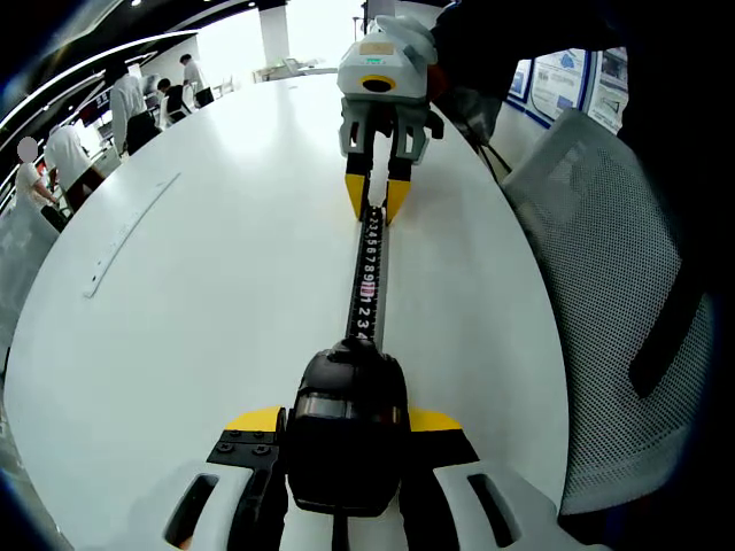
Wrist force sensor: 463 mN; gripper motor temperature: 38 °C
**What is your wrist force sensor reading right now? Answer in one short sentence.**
Your wrist force sensor reads 463 mN.

**which one closer to camera, the black tape measure case seen at (x=346, y=432) or pixel (x=480, y=282)? Tell me briefly.**
The black tape measure case seen at (x=346, y=432) sits closer.

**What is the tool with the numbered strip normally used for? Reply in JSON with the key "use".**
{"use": "measuring lengths"}

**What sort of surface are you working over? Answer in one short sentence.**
You are working over a smooth white tabletop.

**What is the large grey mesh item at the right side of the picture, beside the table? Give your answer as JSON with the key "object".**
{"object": "chair"}

